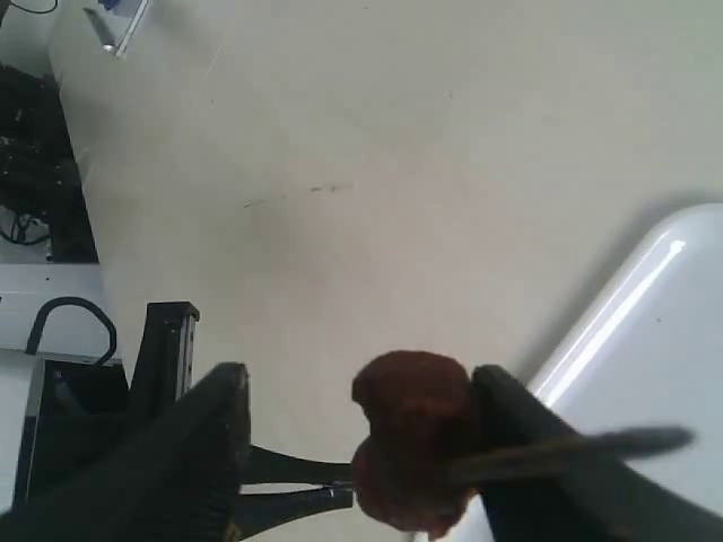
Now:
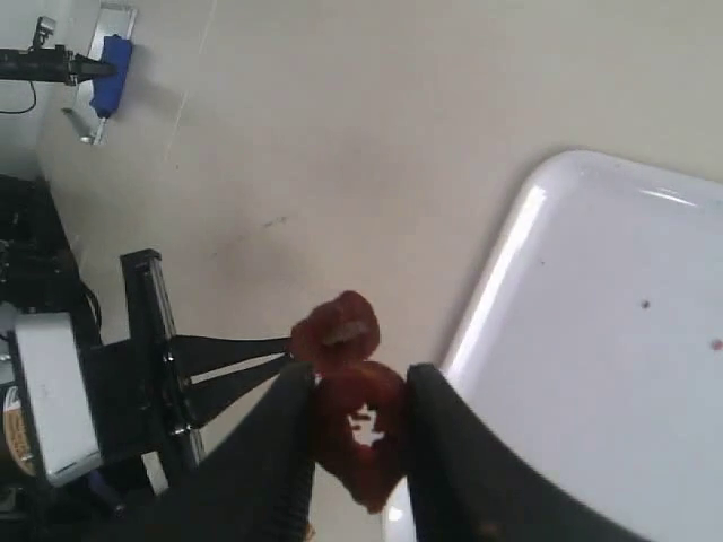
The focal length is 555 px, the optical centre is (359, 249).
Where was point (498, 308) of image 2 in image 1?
[594, 357]
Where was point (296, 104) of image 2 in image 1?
[367, 65]
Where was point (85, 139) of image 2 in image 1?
[108, 47]
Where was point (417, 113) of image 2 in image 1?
[519, 109]
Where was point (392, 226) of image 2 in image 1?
[468, 230]
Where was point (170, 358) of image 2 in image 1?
moved
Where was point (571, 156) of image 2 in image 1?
[721, 207]
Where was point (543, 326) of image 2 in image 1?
[649, 392]
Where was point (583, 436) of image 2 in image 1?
hidden
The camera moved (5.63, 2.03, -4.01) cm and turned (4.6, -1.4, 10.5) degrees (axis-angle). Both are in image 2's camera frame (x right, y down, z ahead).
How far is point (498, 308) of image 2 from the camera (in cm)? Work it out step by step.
Same point in image 1: (594, 357)
Lens distortion: small
Corrected for the turn = (594, 357) rotated by (-4.6, 1.4, -10.5) degrees = (634, 358)
Parallax in x = 634 - 498 = 136 px
Pixels from centre = 634 - 359 = 275 px
Depth = (focal length * move right - pixels from centre * move ahead) / parallax = (555 * 5.63 - 275 * (-4.01)) / 136 = (3124.65 - (-1102.75)) / 136 = 4227.4 / 136 = 31.1 cm
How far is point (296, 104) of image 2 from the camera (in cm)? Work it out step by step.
Same point in image 1: (367, 65)
Lens distortion: small
Corrected for the turn = (367, 65) rotated by (-4.6, 1.4, -10.5) degrees = (351, 113)
Parallax in x = 351 - 296 = 55 px
Pixels from centre = 351 - 359 = -8 px
Depth = (focal length * move right - pixels from centre * move ahead) / parallax = (555 * 5.63 - (-8) * (-4.01)) / 55 = (3124.65 - 32.08) / 55 = 3092.57 / 55 = 56.2 cm
